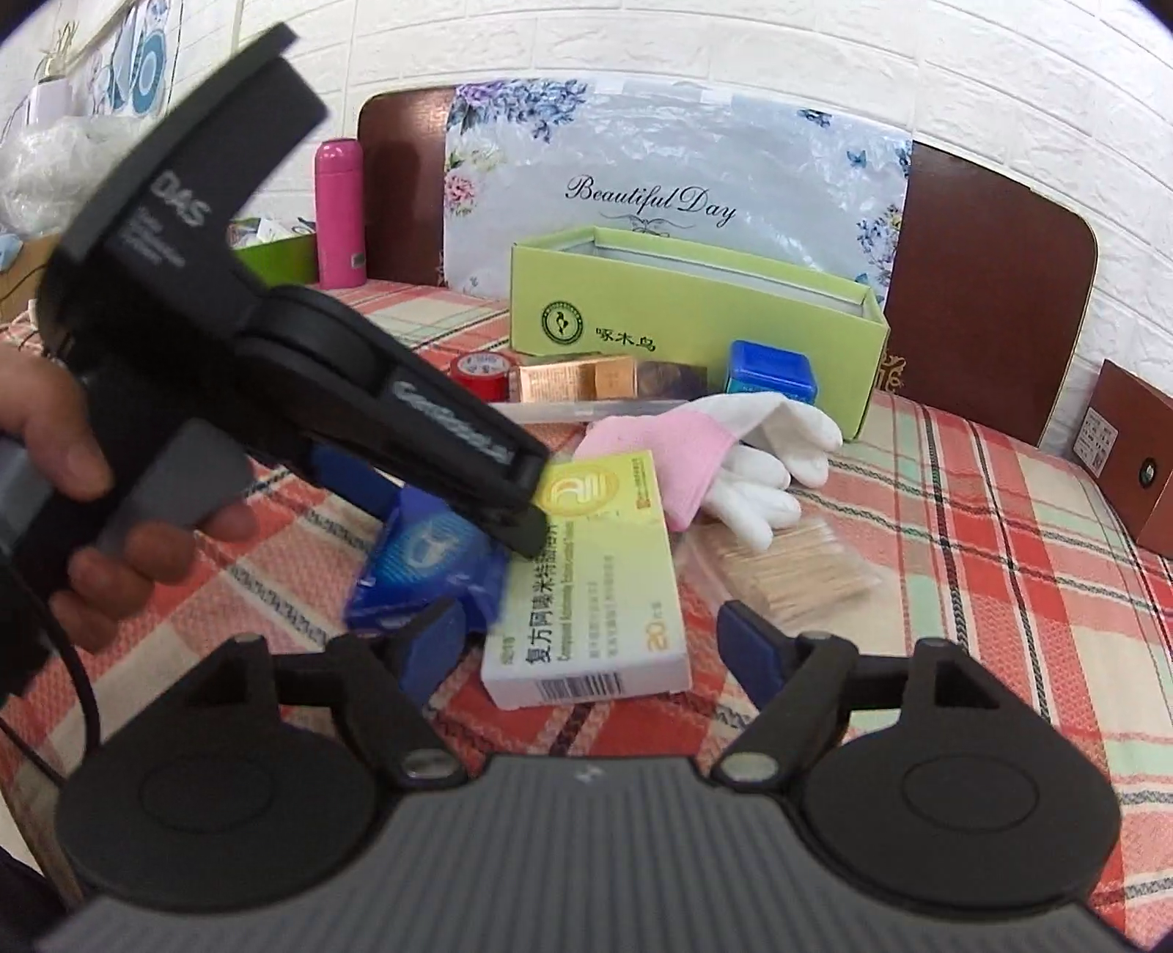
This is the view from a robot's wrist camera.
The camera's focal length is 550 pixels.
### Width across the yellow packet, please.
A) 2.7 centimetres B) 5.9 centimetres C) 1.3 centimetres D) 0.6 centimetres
B

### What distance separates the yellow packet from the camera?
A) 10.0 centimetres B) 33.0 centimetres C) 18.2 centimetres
C

